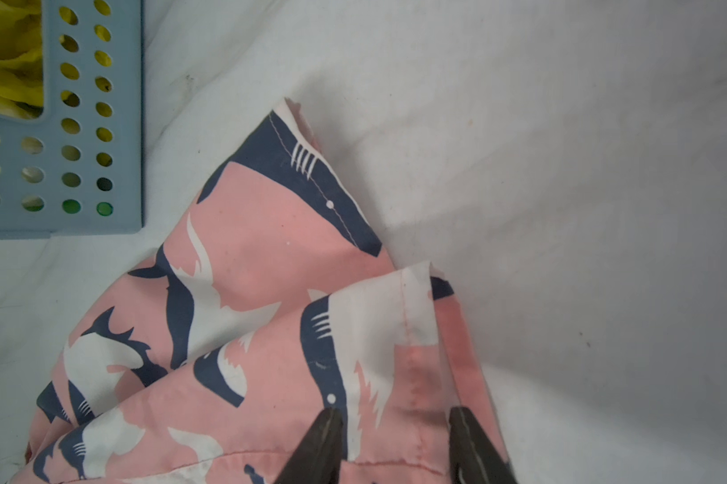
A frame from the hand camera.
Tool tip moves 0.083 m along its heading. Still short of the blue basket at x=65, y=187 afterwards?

yes

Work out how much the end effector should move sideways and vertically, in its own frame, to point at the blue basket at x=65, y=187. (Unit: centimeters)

Shift 19.2 cm left and 4.3 cm up.

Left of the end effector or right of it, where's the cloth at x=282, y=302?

Left, that's it.

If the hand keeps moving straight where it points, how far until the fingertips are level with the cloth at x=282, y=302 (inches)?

2.2 in along the approach axis.

